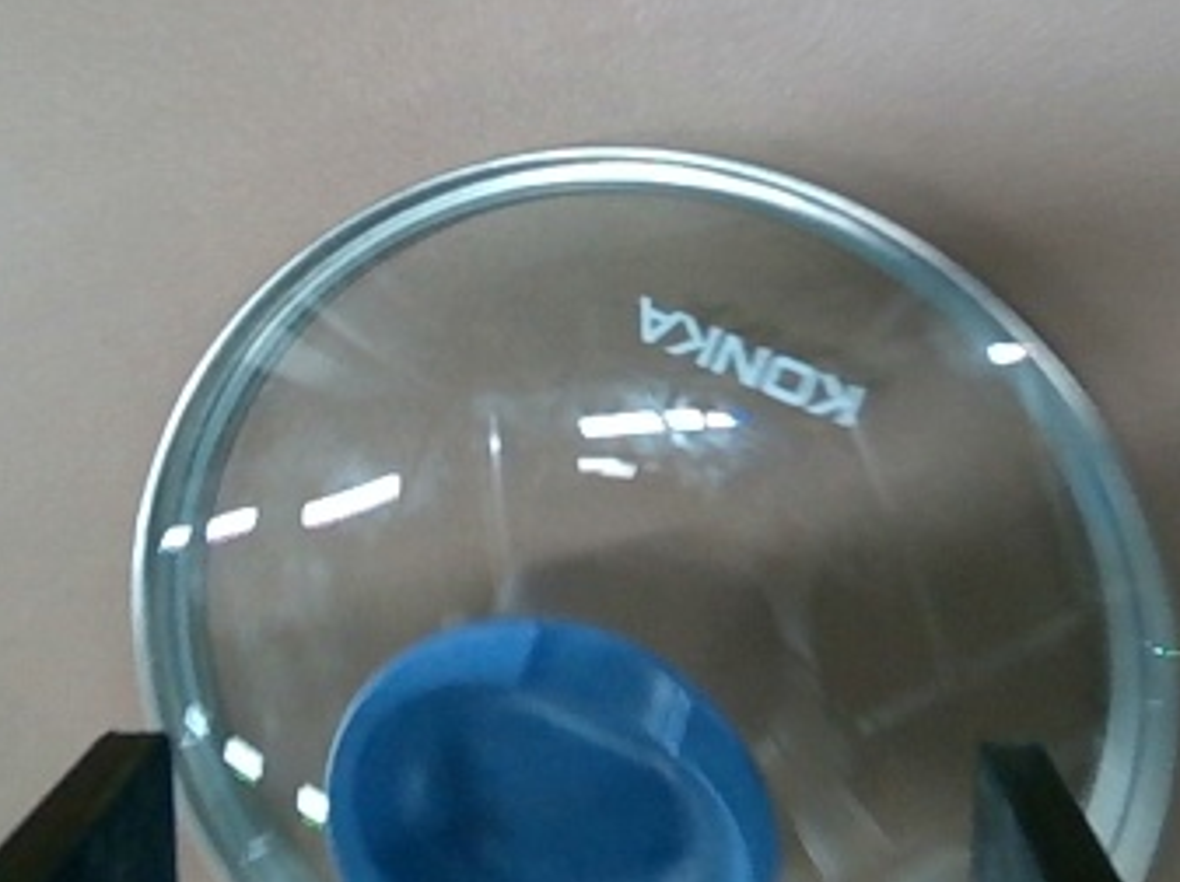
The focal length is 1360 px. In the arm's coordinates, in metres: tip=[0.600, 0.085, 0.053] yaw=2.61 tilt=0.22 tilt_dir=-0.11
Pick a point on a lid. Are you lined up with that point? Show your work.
Lid: at (590, 439)
Where the gripper would land: (597, 730)
Error right in the picture ≈ -0.014 m
Error up in the picture ≈ 0.021 m
Picture right, in the arm's axes = (cos(yaw), sin(yaw)) = (cos(2.61), sin(2.61)) = (-0.862, 0.507)
Picture up, in the arm's axes = (-sin(yaw), cos(yaw)) = (-0.507, -0.862)
Move = error right × picture right + error up × picture up = -0.014 × (-0.862, 0.507) + 0.021 × (-0.507, -0.862) = (0.001, -0.025) m
Target = tip + move = (0.600, 0.085) + (0.001, -0.025) = (0.601, 0.060) m
Length of the move = √(0.001² + (-0.025)²) = 0.025 m
Lined up (within 0.02 m)? 0.025 ≥ 0.02, so no
